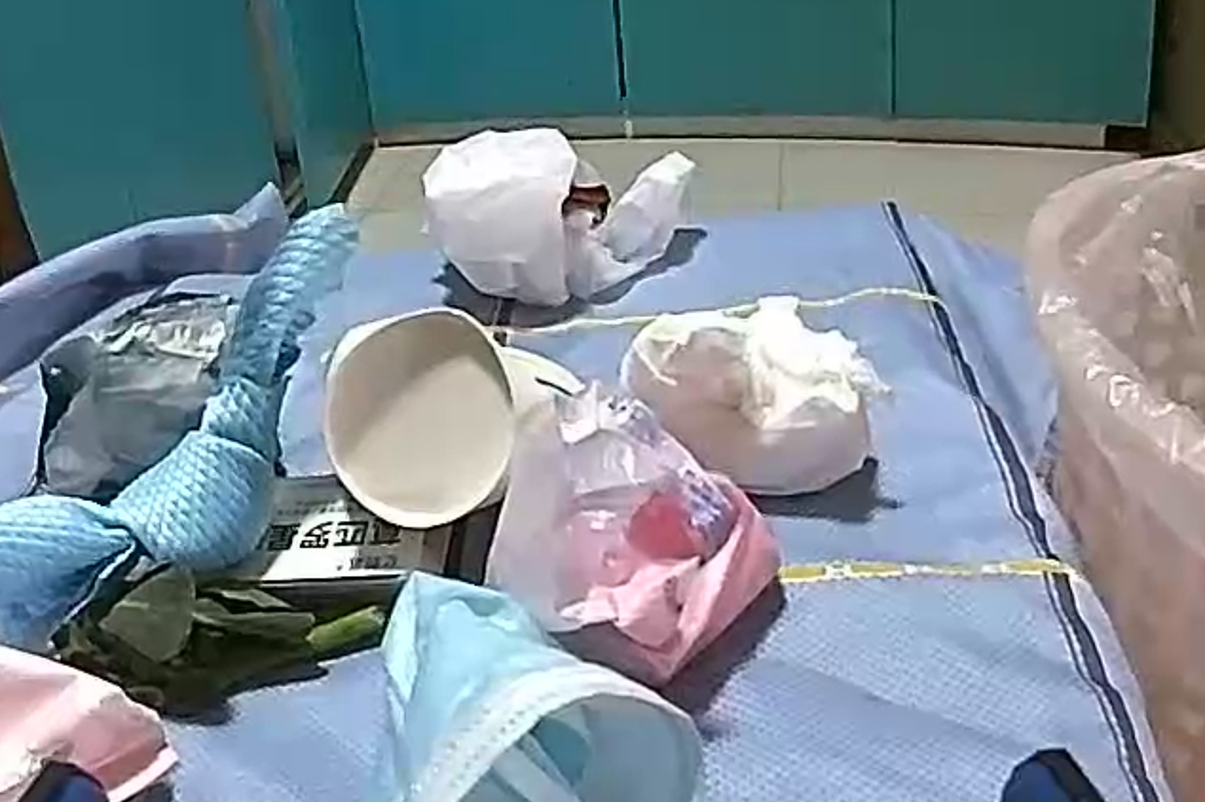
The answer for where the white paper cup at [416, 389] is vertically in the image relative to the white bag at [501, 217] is down.
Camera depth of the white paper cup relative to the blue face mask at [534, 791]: farther.
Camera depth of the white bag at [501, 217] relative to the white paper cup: farther.
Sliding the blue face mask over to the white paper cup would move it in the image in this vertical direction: up.
